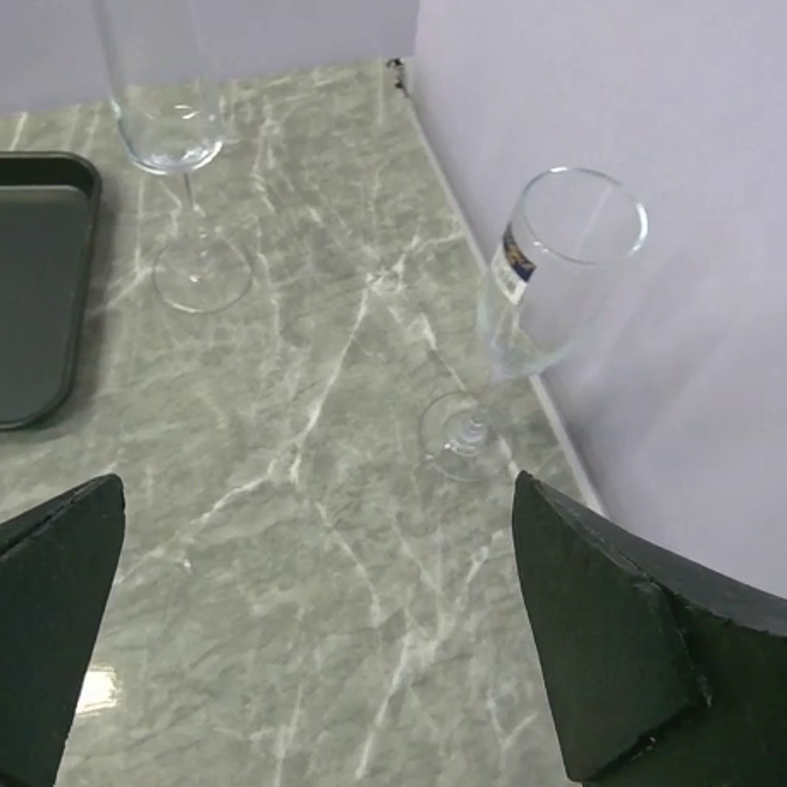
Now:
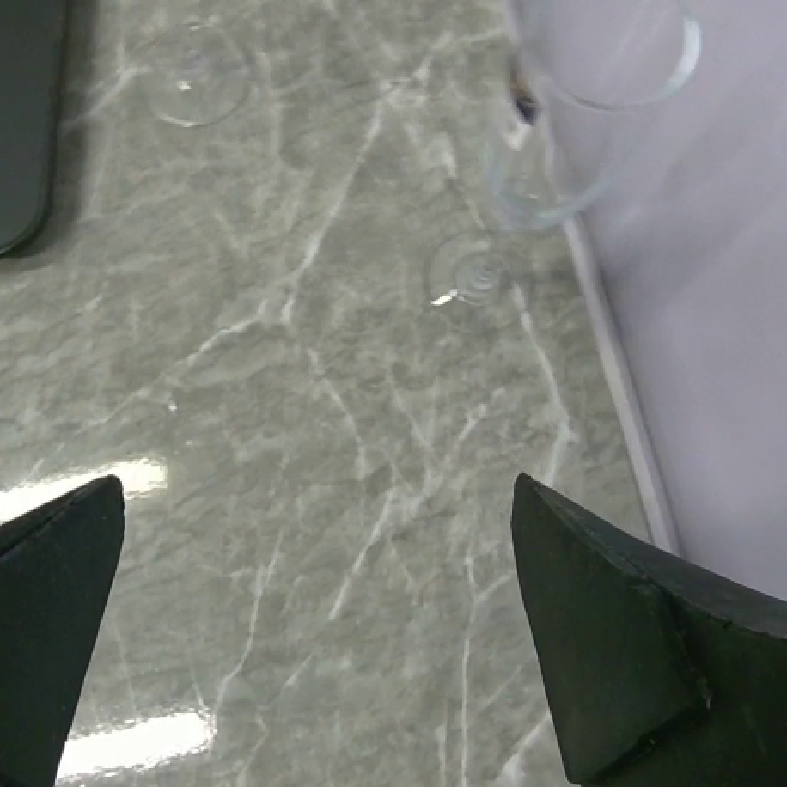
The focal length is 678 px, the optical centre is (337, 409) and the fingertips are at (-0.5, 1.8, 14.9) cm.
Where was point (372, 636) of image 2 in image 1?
out of view
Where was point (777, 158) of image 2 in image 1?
[712, 311]
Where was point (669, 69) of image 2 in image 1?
[633, 236]
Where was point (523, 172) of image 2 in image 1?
[512, 329]
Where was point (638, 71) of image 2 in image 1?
[607, 239]
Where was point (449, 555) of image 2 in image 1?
[470, 700]
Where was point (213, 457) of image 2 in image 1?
[230, 613]
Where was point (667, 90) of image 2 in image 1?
[632, 251]
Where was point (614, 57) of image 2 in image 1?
[581, 234]
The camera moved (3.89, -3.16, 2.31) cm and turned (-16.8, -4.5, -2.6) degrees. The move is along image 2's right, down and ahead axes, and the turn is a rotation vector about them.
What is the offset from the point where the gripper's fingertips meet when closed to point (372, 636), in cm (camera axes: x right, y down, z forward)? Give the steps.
Match in image 1: out of view, so can't triangulate
Depth ≈ 38.7 cm
Right of the camera = (x − centre x) × depth / focal length = (372 − 337) × 38.7 / 678 = 2.0 cm
Down from the camera = (y − centre y) × depth / focal length = (636 − 409) × 38.7 / 678 = 13.0 cm
Offset = (right, down, depth) − fingertips = (2.0, 13.0, 38.7) − (-0.5, 1.8, 14.9) = (2.5, 11.2, 23.8) cm
If I closed now, would that point be between the fingertips? no
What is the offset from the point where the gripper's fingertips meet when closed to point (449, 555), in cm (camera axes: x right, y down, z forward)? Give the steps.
Match in image 1: (470, 700)
Lens distortion: small
Without the rotation = (470, 700) rotated by (16.8, 4.5, 2.6) degrees = (506, 495)
Shift in y = 495 − 555 = -60 px
Pixels from centre = 495 − 409 = 86 px
Depth = (focal length × move down − pixels from centre × move ahead) / shift = (678 × (-3.16) − 86 × 2.31) / (-60) = (-2142.48 − 198.66) / (-60) = -2341.14 / (-60) = 39.0 cm
Right of the camera = (x − centre x) × depth / focal length = (449 − 337) × 39.0 / 678 = 6.4 cm
Down from the camera = (y − centre y) × depth / focal length = (555 − 409) × 39.0 / 678 = 8.4 cm
Offset = (right, down, depth) − fingertips = (6.4, 8.4, 39.0) − (-0.5, 1.8, 14.9) = (6.9, 6.6, 24.1) cm
If I closed now, would that point be between the fingertips? no
